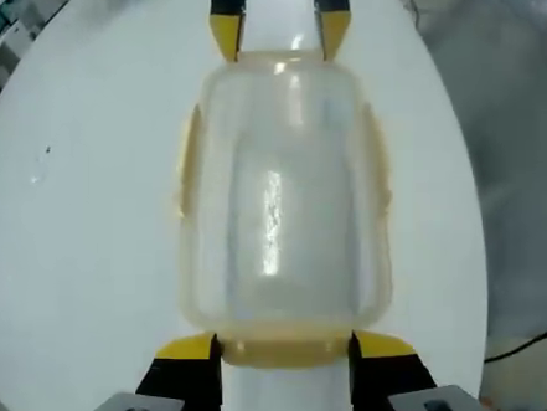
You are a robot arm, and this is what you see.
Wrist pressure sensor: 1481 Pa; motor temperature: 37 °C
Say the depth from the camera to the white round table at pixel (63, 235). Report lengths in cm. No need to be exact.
26
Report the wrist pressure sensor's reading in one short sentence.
The wrist pressure sensor reads 1481 Pa.
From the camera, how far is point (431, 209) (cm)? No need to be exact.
22
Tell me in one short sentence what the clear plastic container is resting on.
The clear container is on the white table.
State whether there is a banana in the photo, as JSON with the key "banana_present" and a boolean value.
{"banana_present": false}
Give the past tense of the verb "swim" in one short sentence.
The past tense of "swim" is "swam".
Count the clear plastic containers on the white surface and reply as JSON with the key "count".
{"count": 1}
